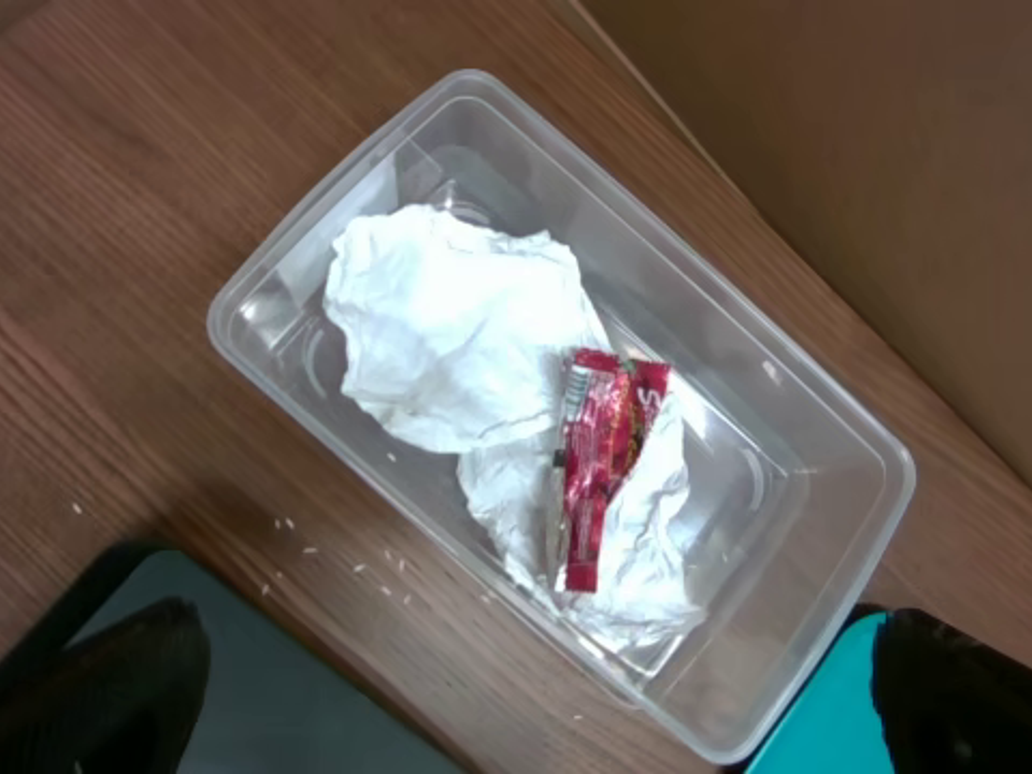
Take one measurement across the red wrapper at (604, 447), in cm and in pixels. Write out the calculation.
Physical span: about 13.2 cm
Opposite edges: (579, 589), (621, 359)
Span in pixels = sqrt((621 - 579)^2 + (589 - 359)^2) = 234 px
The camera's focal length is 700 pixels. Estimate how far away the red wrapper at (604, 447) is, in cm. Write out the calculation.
Depth = focal length * physical span / span in pixels = 700 * 13.2 / 234 = 39.5 cm
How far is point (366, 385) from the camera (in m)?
0.391
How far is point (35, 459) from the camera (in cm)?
36.6
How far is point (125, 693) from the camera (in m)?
0.077
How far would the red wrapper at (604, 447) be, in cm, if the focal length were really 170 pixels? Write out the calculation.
Depth = focal length * physical span / span in pixels = 170 * 13.2 / 234 = 9.6 cm
